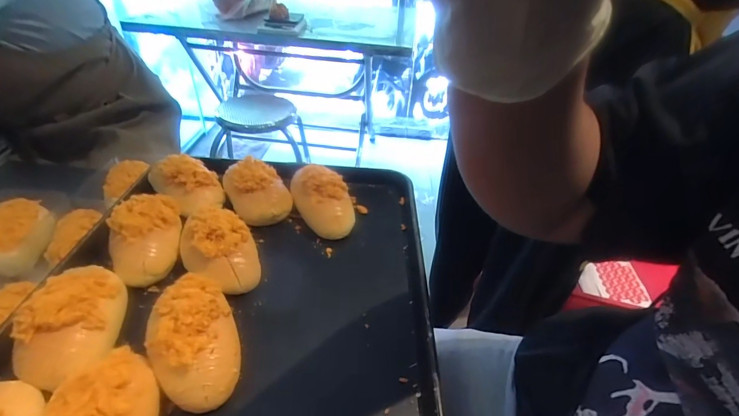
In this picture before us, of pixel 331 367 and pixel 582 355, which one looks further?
pixel 331 367

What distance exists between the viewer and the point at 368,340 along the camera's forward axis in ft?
1.27

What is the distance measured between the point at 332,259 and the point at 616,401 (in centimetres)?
31.8

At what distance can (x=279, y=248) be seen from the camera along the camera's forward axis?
48.4 cm

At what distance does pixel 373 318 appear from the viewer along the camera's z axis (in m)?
0.41

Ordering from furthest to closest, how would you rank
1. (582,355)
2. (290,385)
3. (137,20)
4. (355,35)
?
(137,20)
(355,35)
(290,385)
(582,355)

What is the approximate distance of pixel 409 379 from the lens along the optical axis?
14.01 inches

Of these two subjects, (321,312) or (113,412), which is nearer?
(113,412)

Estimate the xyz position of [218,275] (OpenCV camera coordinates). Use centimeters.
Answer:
(-16.5, 7.4, 40.3)

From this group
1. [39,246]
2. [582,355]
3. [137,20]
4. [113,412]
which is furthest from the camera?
[137,20]

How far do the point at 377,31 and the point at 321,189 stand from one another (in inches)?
45.91

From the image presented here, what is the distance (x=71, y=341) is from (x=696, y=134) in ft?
1.60

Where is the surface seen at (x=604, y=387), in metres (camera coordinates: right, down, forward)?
(0.172, 0.131, 0.269)

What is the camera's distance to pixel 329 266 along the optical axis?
0.46 metres

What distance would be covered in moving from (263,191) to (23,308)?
263 mm

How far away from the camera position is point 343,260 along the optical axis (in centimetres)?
47.3

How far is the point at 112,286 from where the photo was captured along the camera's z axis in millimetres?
371

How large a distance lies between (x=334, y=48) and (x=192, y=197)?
1328mm

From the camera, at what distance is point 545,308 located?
0.78 meters

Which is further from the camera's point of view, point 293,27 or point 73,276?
point 293,27

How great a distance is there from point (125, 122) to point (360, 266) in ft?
2.21

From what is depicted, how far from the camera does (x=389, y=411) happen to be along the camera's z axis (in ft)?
1.09

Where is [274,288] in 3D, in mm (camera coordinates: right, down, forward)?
(-111, 94, 431)
